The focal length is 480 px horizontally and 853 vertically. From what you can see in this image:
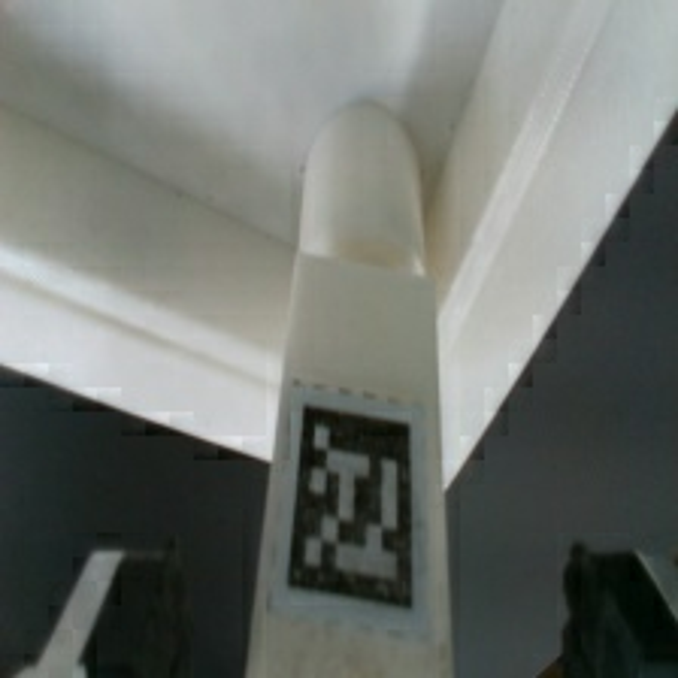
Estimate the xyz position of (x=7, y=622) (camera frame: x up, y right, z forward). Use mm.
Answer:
(-94, -195, 277)

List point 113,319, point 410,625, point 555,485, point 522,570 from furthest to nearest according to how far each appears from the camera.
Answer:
point 522,570
point 555,485
point 113,319
point 410,625

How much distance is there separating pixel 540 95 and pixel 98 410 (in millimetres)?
168

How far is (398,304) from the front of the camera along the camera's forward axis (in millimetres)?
101

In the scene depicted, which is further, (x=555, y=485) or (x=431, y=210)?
(x=555, y=485)

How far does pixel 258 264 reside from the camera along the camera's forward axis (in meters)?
0.14

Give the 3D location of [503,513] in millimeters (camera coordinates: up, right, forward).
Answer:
(-45, 72, 216)

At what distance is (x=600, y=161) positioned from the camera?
100 mm

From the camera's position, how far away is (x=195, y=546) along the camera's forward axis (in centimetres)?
23.2

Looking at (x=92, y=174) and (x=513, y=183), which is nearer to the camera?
(x=513, y=183)

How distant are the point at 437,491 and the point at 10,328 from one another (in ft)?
0.37

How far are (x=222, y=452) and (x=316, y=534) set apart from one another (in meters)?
0.12

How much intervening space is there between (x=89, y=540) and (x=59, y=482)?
0.095 ft

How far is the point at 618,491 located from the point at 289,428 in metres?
0.18

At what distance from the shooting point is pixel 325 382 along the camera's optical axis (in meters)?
0.09

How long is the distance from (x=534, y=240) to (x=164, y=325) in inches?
3.62

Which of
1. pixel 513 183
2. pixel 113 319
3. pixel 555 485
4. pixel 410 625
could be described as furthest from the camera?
pixel 555 485

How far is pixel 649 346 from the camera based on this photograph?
0.17 m

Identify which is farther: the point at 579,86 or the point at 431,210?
the point at 431,210

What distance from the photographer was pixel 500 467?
0.20 meters

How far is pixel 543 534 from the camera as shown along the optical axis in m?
0.22

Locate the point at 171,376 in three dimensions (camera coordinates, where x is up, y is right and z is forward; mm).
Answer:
(-7, -48, 134)

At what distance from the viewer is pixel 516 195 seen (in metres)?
0.10
